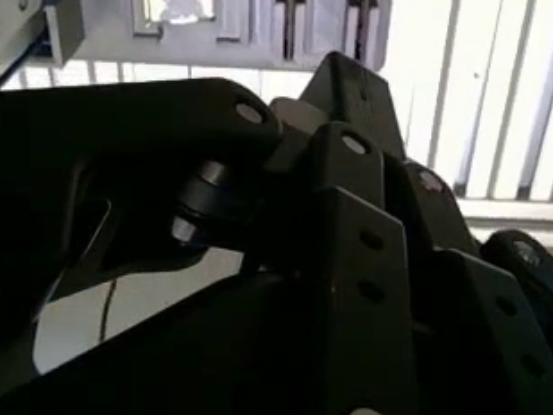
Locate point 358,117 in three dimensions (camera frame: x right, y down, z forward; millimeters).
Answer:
(16, -18, 135)

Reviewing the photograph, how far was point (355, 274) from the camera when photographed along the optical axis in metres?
0.085

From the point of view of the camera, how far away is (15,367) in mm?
76

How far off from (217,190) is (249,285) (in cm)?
2.4

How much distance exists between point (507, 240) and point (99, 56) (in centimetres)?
30.5

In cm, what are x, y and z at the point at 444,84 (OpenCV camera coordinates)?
(9.4, -6.8, 38.5)

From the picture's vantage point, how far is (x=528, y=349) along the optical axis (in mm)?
85

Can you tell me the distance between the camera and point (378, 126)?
0.446 feet

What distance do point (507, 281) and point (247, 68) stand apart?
0.975 feet

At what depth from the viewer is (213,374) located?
0.075m

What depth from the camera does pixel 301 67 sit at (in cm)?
37.6

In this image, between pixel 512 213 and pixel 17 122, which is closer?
pixel 17 122

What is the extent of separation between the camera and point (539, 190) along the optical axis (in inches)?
16.74

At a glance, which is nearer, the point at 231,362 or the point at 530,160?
the point at 231,362

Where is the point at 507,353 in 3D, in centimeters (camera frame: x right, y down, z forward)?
(2.7, 1.7, 8.2)

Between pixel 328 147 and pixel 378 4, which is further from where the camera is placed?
pixel 378 4

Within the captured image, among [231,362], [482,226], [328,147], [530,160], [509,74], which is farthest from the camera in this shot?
[482,226]

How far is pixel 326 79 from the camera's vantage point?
149 mm

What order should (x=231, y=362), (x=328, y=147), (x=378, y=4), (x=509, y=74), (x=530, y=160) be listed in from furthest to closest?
(x=530, y=160) → (x=509, y=74) → (x=378, y=4) → (x=328, y=147) → (x=231, y=362)

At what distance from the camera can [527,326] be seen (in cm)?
9.0

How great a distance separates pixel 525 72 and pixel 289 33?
13.4 centimetres

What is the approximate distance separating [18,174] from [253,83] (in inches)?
12.33

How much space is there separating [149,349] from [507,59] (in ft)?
1.123
